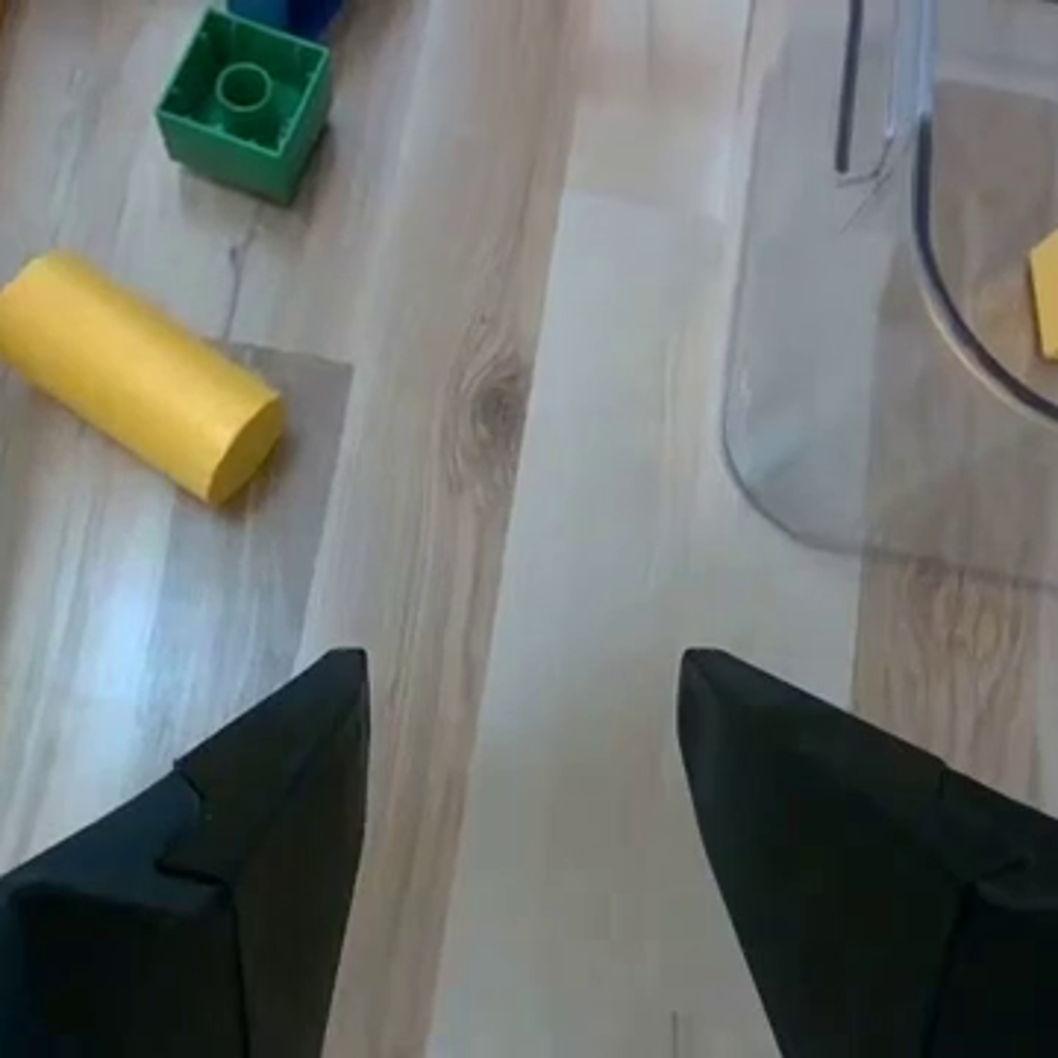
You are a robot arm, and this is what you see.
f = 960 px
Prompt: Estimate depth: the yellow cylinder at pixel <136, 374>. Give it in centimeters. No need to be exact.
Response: 21 centimeters

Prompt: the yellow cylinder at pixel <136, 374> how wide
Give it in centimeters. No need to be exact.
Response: 3 centimeters

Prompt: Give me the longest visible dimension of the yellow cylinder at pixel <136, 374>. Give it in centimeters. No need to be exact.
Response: 7 centimeters

